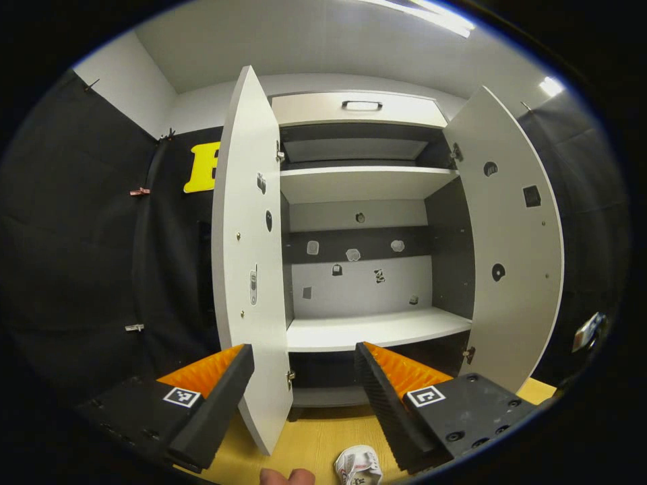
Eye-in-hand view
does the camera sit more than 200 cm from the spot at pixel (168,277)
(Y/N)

N

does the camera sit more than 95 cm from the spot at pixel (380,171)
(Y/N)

N

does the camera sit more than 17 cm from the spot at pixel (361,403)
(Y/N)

Y

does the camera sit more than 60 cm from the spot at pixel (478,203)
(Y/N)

N

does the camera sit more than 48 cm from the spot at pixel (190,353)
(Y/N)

Y

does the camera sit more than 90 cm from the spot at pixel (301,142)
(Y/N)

N

